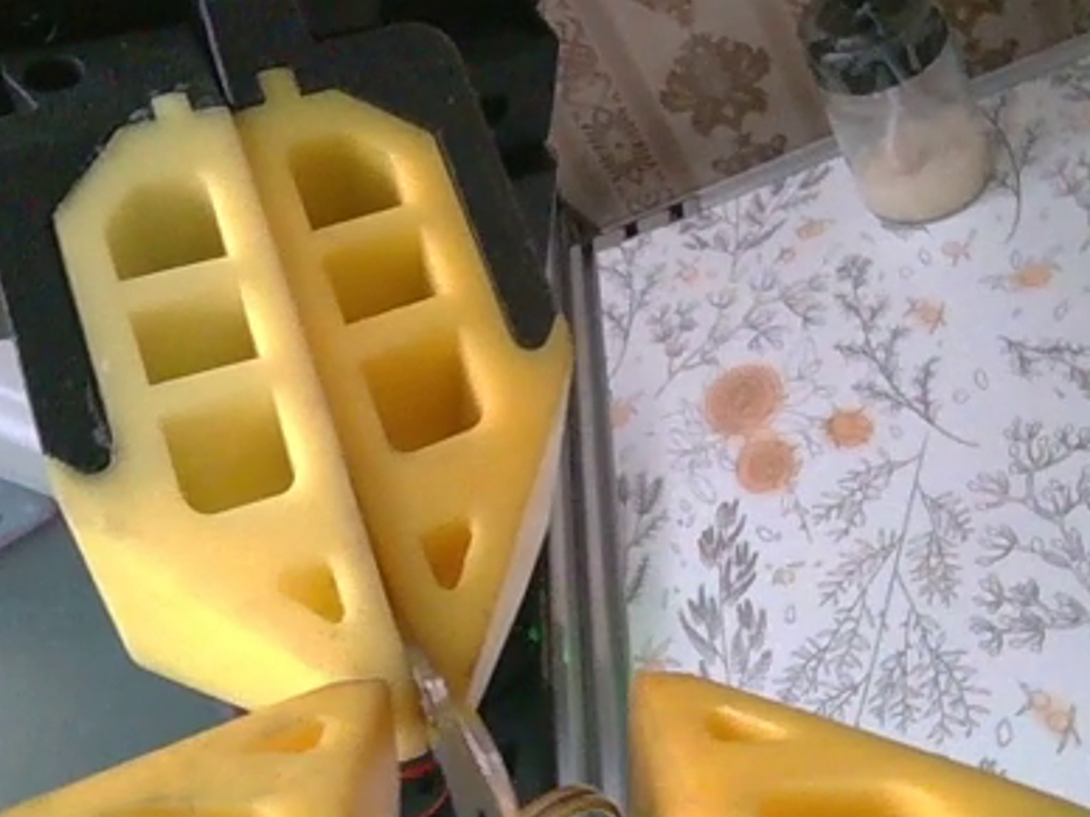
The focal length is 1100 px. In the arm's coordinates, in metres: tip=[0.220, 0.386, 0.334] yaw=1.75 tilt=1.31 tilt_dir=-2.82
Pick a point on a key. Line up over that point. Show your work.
Key: at (493, 776)
Spot straight below the gripper: (513, 728)
Gap right in the picture ≈ 0.002 m
Gap up in the picture ≈ -0.007 m
Picture right, in the arm's axes = (cos(yaw), sin(yaw)) = (cos(1.75), sin(1.75)) = (-0.178, 0.984)
Picture up, in the arm's axes = (-sin(yaw), cos(yaw)) = (-0.984, -0.178)
Move = gap right · picture right + gap up · picture up = 0.002 · (-0.178, 0.984) + (-0.007) · (-0.984, -0.178) = (0.007, 0.003) m
Goal = tip + move = (0.220, 0.386) + (0.007, 0.003) = (0.227, 0.389) m
Distance to move = √(0.007² + 0.003²) = 0.008 m
Lined up before the move (within 0.02 m)? 0.008 < 0.02, so yes
